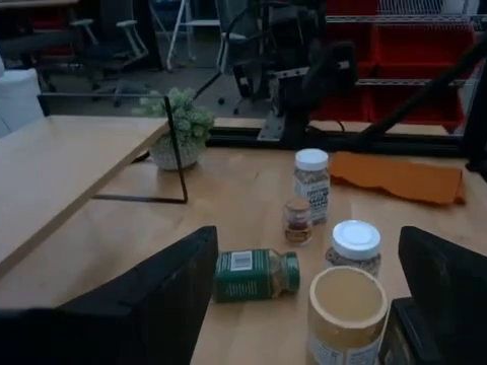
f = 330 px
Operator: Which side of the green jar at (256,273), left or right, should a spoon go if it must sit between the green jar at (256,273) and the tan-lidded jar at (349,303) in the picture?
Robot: right
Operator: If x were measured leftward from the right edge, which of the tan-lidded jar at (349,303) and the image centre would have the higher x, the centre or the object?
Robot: the centre
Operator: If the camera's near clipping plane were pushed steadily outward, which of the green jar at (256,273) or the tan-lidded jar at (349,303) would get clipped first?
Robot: the tan-lidded jar
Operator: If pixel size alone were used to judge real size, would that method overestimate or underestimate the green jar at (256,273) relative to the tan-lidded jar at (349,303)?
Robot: underestimate
